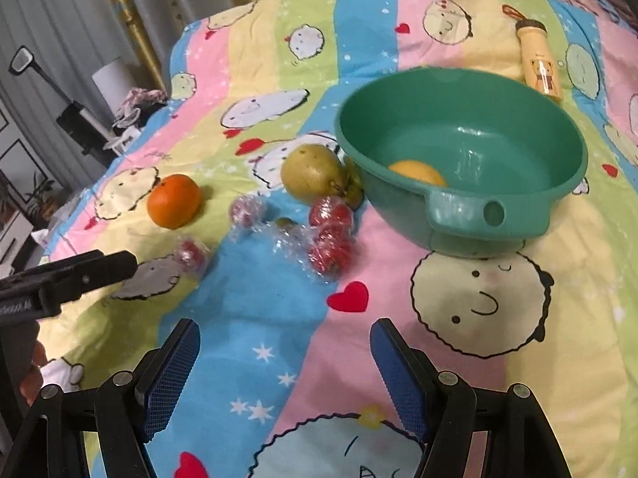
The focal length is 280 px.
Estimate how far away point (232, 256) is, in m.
0.24
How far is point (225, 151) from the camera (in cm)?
38.1
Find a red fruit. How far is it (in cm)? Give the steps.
Position in the image: (329, 209)
Opposite edges: (309, 210), (352, 214)
Size in pixels = √((352 - 309)² + (214 - 210)²) = 43 px
Physical size ≈ 3.3 cm
Depth = focal length × physical size / size in pixels = 280 × 3.3 / 43 = 21.5 cm
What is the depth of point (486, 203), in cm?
10.7
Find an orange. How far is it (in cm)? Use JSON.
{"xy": [173, 202], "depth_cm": 27.8}
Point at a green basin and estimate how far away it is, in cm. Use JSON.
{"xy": [508, 153], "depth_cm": 20.2}
